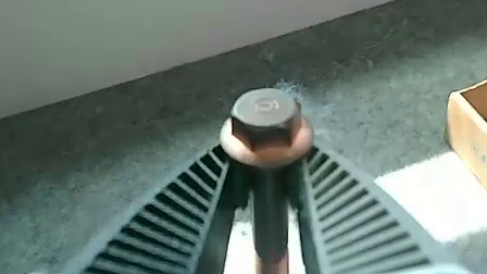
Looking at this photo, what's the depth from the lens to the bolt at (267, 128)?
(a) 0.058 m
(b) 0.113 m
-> (b) 0.113 m
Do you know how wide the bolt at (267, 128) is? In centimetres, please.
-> 1.7 cm
